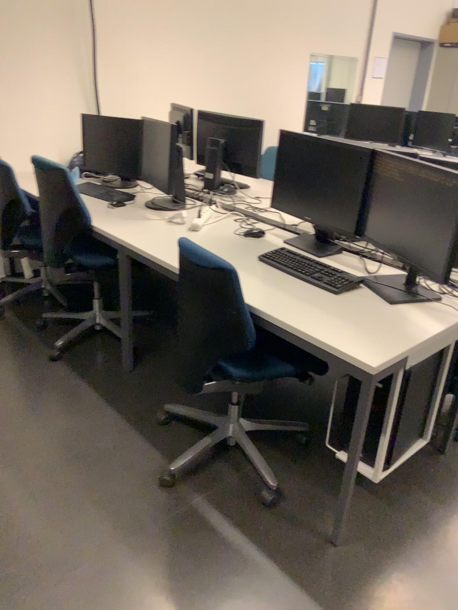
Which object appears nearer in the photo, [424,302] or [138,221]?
[424,302]

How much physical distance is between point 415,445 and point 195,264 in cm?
108

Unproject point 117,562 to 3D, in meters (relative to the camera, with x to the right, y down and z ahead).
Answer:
(-0.36, 0.86, 1.64)

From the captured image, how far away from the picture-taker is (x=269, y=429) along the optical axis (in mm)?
2156

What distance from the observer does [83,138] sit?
143 inches

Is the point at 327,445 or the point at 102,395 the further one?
the point at 102,395

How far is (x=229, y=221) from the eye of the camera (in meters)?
2.73

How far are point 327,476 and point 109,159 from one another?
2493 mm

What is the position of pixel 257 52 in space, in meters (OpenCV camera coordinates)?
(0.26, -2.20, 4.51)

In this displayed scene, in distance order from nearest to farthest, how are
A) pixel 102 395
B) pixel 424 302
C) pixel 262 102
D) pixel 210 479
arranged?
pixel 424 302 → pixel 210 479 → pixel 102 395 → pixel 262 102

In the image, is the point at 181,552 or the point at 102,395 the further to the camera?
the point at 102,395

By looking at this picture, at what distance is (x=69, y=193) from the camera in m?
2.62

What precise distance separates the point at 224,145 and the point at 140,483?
2.21 metres

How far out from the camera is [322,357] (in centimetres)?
173

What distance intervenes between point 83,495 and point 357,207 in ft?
5.13

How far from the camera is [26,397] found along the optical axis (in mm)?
2396

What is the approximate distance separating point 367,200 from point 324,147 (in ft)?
1.04

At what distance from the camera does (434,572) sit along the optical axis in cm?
167

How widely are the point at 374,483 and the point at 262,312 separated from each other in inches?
34.4

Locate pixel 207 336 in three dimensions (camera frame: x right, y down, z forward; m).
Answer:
(-0.07, 0.13, 1.74)

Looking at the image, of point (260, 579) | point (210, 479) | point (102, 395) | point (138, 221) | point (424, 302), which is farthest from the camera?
point (138, 221)

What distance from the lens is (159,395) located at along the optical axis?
249cm

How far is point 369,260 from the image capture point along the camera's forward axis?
2303mm
